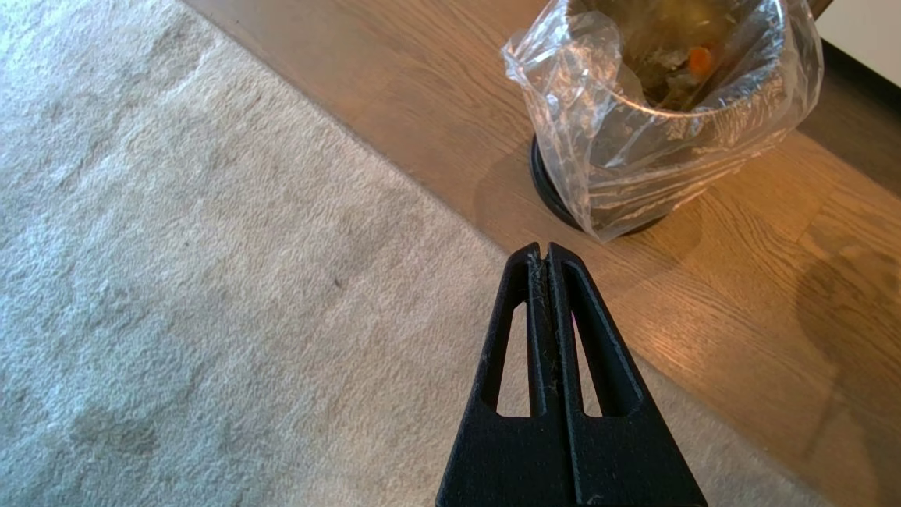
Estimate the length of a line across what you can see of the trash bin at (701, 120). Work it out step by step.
Real size ≈ 25.0 cm
Opposite edges: (532, 120), (801, 120)
Apparent size = 801 - 532 = 269 px
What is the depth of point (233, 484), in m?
0.678
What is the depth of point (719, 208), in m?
0.750
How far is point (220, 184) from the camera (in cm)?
76.1
